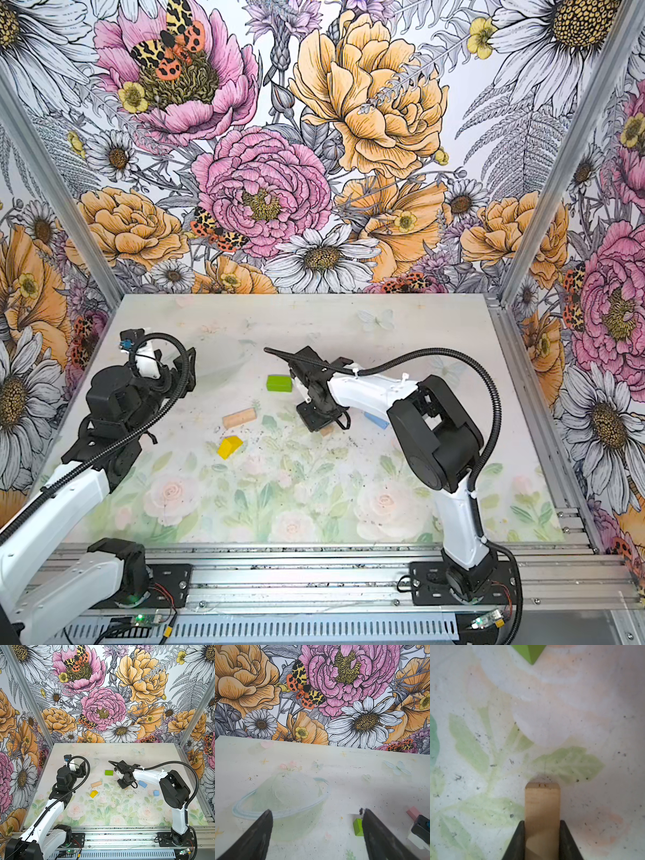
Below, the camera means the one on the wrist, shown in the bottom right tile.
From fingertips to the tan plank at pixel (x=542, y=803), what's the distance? Estimated at 2.5 centimeters.
